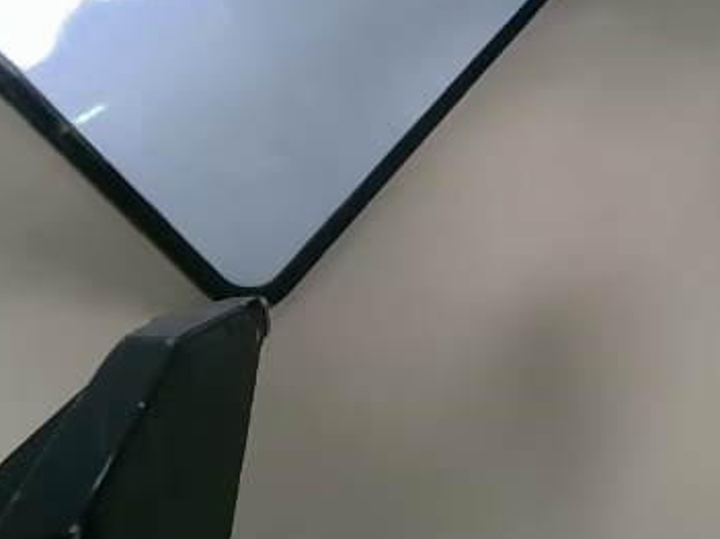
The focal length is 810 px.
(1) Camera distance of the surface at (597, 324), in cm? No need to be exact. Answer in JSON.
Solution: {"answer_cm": 19}
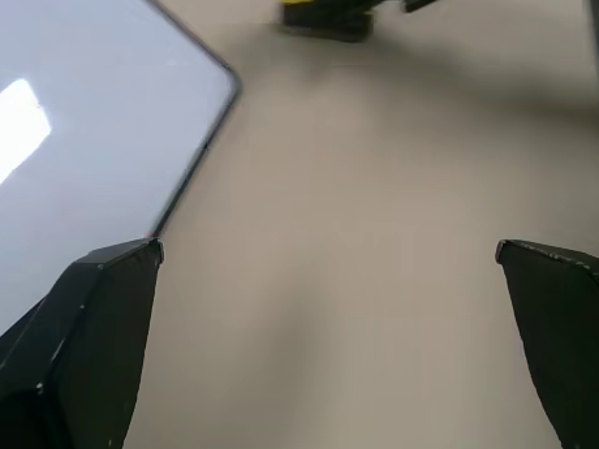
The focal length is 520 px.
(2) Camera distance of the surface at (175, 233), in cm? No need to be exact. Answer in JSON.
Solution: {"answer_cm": 26}
